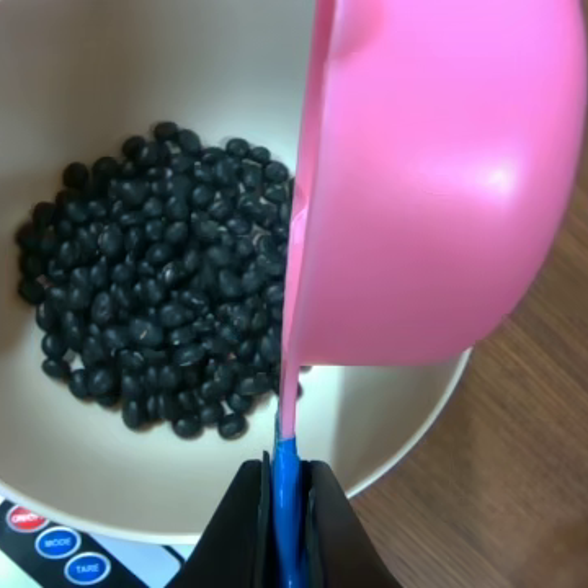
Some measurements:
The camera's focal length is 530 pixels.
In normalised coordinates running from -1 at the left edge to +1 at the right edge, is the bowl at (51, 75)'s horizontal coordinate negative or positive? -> negative
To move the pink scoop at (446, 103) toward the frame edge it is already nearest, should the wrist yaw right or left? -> left
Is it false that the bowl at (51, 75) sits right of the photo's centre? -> yes
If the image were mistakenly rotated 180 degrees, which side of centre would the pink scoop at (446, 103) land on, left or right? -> left
